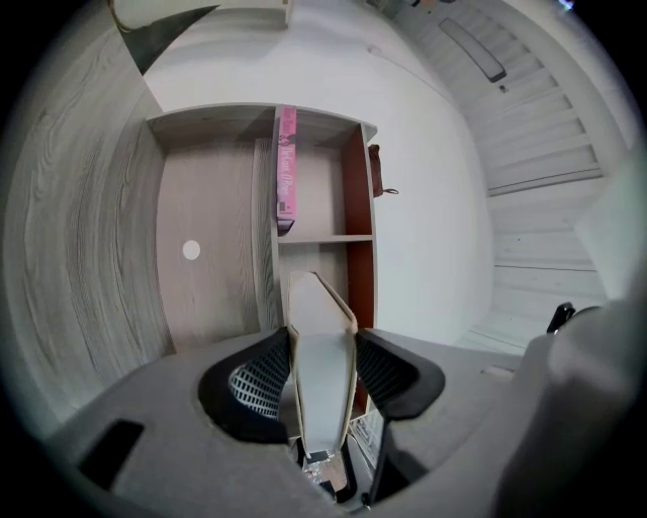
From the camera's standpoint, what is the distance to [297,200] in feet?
1.329

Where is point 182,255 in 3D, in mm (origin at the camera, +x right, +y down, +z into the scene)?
(-364, -5, 310)

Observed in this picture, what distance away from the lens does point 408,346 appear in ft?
0.251

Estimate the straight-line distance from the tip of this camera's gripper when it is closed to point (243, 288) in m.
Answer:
0.333

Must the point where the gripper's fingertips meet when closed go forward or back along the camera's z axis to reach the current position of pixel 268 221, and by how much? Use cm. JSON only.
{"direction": "forward", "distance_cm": 25.9}

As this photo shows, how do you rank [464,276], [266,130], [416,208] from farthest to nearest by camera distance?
[464,276], [416,208], [266,130]

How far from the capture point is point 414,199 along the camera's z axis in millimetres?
564

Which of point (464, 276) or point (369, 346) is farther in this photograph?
point (464, 276)

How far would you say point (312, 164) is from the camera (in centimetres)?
41.5

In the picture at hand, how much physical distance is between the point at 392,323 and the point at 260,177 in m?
0.661

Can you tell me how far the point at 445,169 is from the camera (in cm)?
66.9

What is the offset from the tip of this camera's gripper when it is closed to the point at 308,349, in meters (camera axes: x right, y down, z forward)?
(-0.019, 0.013, -0.010)

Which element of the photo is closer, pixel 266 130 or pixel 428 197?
pixel 266 130

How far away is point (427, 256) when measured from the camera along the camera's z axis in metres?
0.592

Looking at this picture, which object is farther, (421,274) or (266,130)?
(421,274)

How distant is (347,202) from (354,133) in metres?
0.201

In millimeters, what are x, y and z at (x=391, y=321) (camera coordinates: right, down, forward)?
(260, 246, 533)

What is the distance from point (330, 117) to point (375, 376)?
0.475 metres

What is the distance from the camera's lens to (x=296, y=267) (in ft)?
1.348

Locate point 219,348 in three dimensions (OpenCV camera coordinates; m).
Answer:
(-0.062, 0.054, 0.072)

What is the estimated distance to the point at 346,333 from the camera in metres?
0.103

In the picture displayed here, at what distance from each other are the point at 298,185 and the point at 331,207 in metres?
0.113

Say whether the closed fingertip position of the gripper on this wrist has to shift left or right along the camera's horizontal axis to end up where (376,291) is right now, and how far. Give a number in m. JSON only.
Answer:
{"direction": "right", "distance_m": 0.113}

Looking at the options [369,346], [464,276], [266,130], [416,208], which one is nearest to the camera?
[369,346]

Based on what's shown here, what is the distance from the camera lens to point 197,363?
54 mm

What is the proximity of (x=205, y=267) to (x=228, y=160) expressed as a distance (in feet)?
0.963

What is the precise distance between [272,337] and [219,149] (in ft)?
1.617
